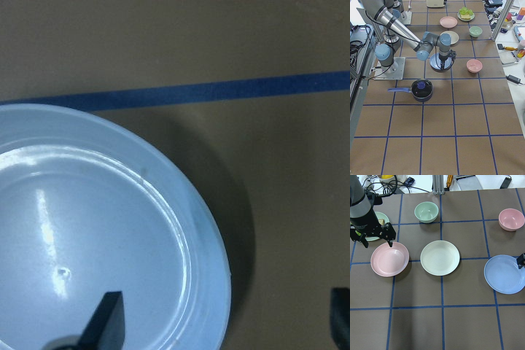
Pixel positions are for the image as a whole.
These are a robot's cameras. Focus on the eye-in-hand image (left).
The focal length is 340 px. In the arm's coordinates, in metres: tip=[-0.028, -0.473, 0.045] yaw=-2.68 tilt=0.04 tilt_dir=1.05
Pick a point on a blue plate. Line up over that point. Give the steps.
Blue plate: pixel (75, 233)
Where the gripper would land: (223, 275)
Gap right in the image ≈ -0.086 m
Gap up in the image ≈ 0.019 m
Image right, in the arm's axes = (cos(yaw), sin(yaw)) = (cos(-2.68), sin(-2.68)) = (-0.895, -0.445)
Image up, in the arm's axes = (-sin(yaw), cos(yaw)) = (0.445, -0.895)
Move = gap right · image right + gap up · image up = -0.086 · (-0.895, -0.445) + 0.019 · (0.445, -0.895) = (0.085, 0.021) m
Target = tip + move = (-0.028, -0.473) + (0.085, 0.021) = (0.057, -0.452) m
Distance to move = √(0.085² + 0.021²) = 0.088 m
Lined up already (within 0.02 m)? 0.088 ≥ 0.02, so no
